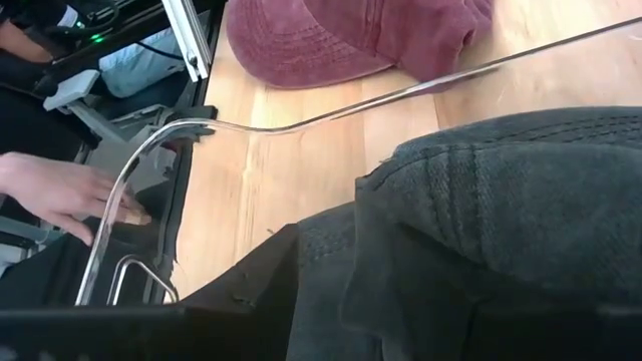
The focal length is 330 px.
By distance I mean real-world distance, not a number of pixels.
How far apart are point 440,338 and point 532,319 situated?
0.031 m

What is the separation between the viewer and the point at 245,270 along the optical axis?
0.232 feet

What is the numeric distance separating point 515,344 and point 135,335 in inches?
2.16

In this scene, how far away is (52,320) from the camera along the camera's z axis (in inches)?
1.34

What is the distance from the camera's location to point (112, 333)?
3.5cm

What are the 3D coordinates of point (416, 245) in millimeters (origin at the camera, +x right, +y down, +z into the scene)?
(27, 17, 88)

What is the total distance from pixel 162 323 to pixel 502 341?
2.11 inches

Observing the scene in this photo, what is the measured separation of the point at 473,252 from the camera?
0.094 m

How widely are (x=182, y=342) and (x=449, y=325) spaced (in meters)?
0.059

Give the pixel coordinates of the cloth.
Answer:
(421, 250)

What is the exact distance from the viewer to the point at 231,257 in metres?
0.187

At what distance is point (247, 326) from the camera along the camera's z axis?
5.2cm

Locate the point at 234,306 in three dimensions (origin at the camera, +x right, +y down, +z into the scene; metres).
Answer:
(-0.014, 0.021, 0.055)

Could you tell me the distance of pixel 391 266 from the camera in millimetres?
101

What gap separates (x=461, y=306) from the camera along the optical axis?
6.6 centimetres
